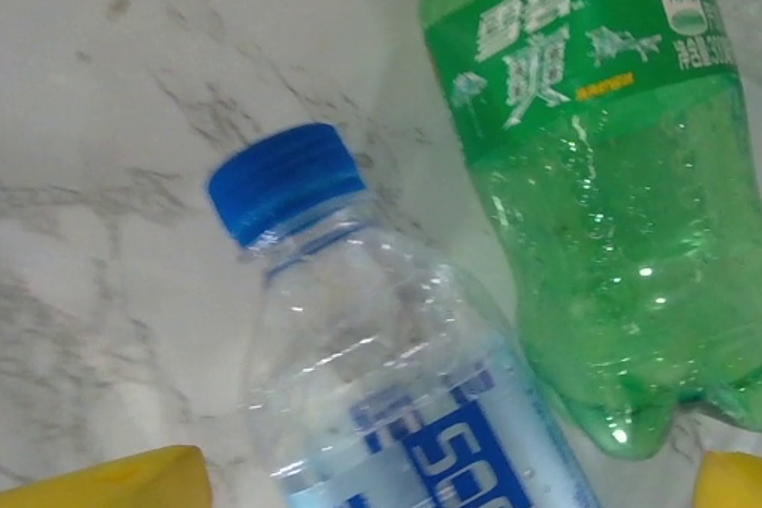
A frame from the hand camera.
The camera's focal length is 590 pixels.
What's the biggest dimension of the blue cap at (x=301, y=168), in mm? -> 30
What is the depth value of the bottle at (x=580, y=48), in mm? -> 104
will need to grip the blue cap at (x=301, y=168), how wide is it
Give it in mm. -> 17
